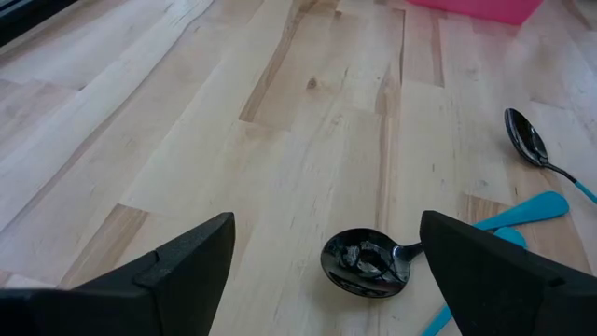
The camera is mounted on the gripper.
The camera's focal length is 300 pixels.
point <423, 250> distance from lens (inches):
7.5
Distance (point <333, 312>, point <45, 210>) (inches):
7.2
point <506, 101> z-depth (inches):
11.7
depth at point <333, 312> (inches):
6.5
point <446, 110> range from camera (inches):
11.0
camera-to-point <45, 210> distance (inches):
7.2
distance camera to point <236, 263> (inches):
6.9
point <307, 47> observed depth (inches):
12.5
